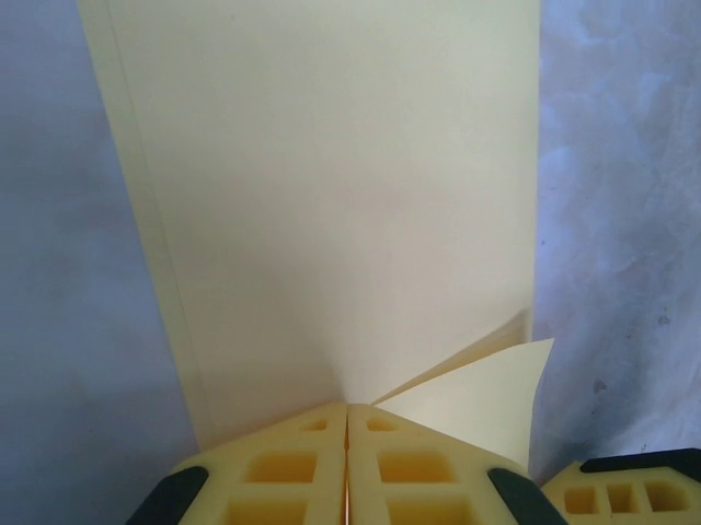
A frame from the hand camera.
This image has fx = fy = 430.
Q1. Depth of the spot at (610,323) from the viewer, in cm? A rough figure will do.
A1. approx. 16 centimetres

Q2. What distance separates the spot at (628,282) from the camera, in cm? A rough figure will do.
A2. approx. 16 centimetres

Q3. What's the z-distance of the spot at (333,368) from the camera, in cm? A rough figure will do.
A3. approx. 9 centimetres

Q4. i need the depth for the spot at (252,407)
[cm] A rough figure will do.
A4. approx. 8 centimetres

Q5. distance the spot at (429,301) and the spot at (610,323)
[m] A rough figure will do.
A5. approx. 0.10 metres

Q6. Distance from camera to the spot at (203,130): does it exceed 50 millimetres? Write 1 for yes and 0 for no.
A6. 1

